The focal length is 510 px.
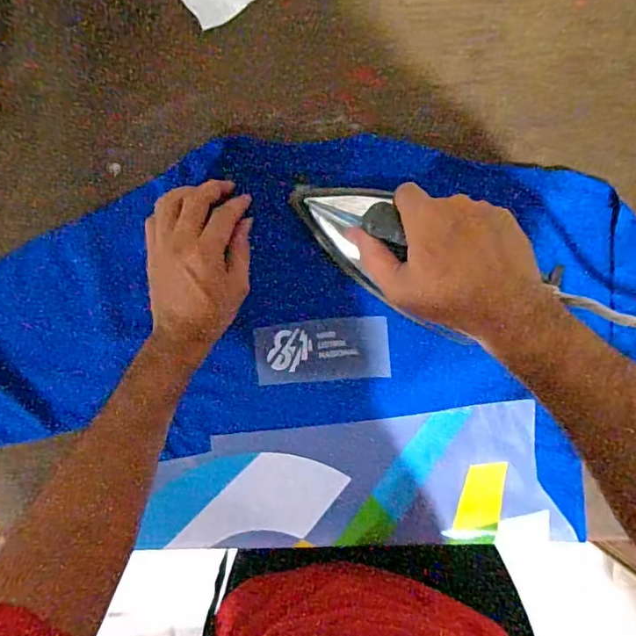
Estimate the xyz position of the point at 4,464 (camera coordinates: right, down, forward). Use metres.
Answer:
(-0.323, 0.151, 0.500)

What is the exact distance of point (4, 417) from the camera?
494mm

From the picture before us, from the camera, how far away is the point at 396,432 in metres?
0.515

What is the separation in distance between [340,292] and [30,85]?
342 millimetres

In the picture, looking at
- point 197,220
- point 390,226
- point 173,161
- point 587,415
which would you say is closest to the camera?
point 587,415

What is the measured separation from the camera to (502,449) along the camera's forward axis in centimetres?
52.2

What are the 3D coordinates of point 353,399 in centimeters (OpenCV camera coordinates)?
(3.4, 8.2, 51.0)

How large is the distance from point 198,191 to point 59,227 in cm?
15.6

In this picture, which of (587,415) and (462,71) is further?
(462,71)

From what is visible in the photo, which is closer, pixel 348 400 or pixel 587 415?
pixel 587 415

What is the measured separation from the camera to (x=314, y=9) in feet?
1.530

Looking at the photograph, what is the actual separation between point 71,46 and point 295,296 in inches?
11.87

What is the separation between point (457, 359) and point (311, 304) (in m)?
0.147

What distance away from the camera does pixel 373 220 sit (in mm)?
391

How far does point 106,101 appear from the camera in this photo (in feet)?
1.532

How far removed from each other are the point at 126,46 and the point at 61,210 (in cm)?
16.0

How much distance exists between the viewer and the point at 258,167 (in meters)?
0.484

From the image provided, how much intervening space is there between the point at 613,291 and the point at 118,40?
1.672 feet

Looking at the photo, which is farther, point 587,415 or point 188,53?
point 188,53

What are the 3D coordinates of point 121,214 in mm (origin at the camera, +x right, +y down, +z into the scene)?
(-190, -99, 484)

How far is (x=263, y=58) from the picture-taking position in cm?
46.9

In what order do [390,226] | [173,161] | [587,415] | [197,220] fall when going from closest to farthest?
[587,415] → [390,226] → [197,220] → [173,161]

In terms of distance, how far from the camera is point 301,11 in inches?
18.36
